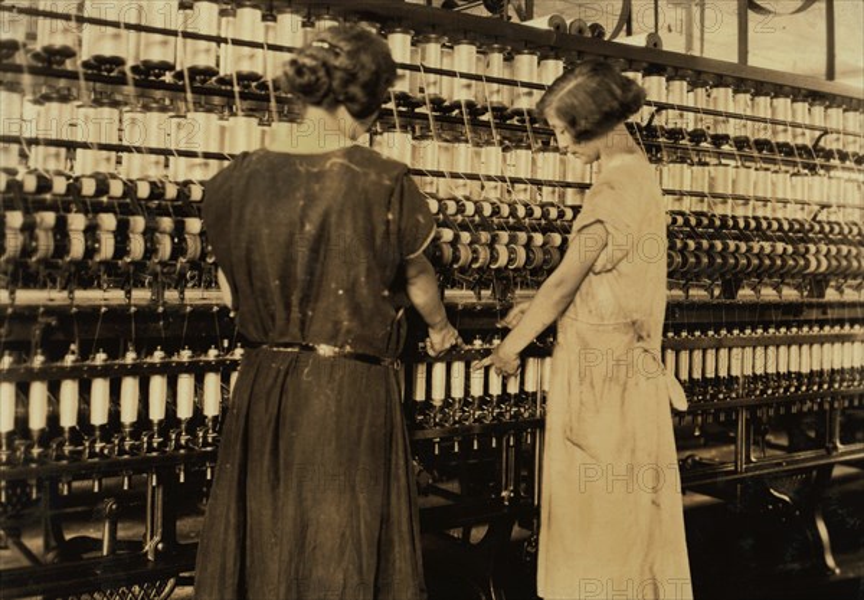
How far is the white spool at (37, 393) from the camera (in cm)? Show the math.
Edges: (38, 352), (36, 433)
Real size: about 21.7 cm
Size in the image = sqrt((38 - 36)^2 + (433 - 352)^2) = 81 px
Focal length: about 970 px
Distance from the camera = focal length * real size / size in the image = 970 * 21.7 / 81 = 259.9 cm
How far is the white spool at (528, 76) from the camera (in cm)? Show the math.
Edges: (525, 52), (525, 110)
Real size: about 23.2 cm
Size in the image = 110 - 52 = 58 px
Distance from the camera = focal length * real size / size in the image = 970 * 23.2 / 58 = 388.0 cm
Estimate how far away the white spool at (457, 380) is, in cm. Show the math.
Edges: (457, 360), (457, 399)
Real size: about 13.5 cm
Size in the image = 399 - 360 = 39 px
Distance from the camera = focal length * real size / size in the image = 970 * 13.5 / 39 = 335.8 cm
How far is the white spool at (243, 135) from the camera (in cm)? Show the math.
Edges: (237, 115), (237, 154)
Real size: about 12.5 cm
Size in the image = 154 - 115 = 39 px
Distance from the camera = focal length * real size / size in the image = 970 * 12.5 / 39 = 310.9 cm
